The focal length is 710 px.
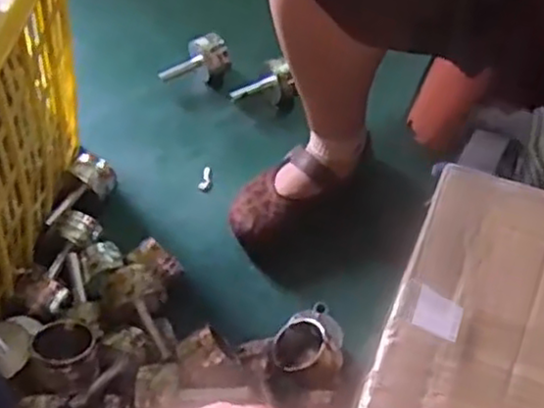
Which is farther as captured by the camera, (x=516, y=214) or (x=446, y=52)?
(x=446, y=52)

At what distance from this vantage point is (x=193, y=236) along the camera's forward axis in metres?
0.914

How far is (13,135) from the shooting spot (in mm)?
671

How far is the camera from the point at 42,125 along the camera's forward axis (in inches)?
29.58

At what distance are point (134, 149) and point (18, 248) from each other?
0.818ft

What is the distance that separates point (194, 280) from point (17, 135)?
29.2 cm

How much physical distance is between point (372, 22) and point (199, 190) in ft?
1.202

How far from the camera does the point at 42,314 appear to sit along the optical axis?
0.799 meters

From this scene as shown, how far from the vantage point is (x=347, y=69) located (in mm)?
760

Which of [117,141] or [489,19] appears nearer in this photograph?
[489,19]

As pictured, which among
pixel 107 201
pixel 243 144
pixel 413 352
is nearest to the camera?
pixel 413 352

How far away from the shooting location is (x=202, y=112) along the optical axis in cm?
106.2

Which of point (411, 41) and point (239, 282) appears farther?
point (239, 282)

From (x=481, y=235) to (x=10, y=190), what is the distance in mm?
448

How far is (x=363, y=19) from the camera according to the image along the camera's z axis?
0.692 meters

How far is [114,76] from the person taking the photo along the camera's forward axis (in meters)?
1.074

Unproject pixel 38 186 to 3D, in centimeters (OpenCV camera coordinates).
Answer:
(-26.6, -2.0, 79.5)

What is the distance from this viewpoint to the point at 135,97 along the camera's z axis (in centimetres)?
106.2

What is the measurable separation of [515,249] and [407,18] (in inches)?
11.19

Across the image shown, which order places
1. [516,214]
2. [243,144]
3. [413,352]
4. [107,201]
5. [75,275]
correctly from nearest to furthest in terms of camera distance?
[413,352] → [516,214] → [75,275] → [107,201] → [243,144]

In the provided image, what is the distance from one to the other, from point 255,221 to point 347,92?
200 millimetres

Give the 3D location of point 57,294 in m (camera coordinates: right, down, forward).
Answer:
(-0.247, 0.104, 0.805)

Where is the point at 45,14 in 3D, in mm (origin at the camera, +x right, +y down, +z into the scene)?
(-233, -195, 715)
